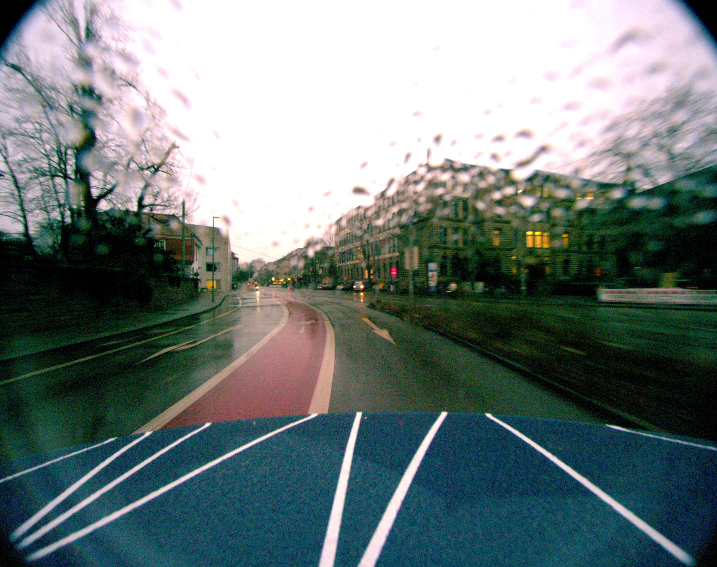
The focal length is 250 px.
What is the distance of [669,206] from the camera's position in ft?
86.1

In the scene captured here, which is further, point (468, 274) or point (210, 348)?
point (468, 274)

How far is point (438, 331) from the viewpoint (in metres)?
7.70

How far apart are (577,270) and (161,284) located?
59033mm

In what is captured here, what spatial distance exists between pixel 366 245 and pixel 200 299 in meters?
28.3

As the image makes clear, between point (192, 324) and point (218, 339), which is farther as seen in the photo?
point (192, 324)

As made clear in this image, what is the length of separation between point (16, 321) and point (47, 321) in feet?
3.08

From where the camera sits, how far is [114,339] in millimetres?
8807

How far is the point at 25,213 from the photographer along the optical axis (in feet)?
60.1

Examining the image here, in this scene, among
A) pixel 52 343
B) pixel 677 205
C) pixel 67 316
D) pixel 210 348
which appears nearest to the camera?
pixel 210 348

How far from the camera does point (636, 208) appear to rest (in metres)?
25.8

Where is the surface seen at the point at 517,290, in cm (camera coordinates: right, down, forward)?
(1834, 51, 2933)

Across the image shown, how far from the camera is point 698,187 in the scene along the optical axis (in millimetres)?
22877

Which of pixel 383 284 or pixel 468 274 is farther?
pixel 383 284

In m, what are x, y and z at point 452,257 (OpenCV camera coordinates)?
(14.33, -4.52, 39.08)

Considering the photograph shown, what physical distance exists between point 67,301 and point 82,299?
0.56 m

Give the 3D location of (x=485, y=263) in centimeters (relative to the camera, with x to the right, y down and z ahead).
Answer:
(1713, -311, 3422)

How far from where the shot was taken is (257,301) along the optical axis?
25.8 metres

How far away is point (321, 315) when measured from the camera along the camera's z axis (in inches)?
539

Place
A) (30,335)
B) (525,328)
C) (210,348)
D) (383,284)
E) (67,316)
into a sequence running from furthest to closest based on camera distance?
(383,284)
(67,316)
(30,335)
(210,348)
(525,328)

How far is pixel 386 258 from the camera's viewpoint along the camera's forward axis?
49.7m

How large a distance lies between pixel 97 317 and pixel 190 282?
52.7ft

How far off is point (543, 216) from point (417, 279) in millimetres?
25182
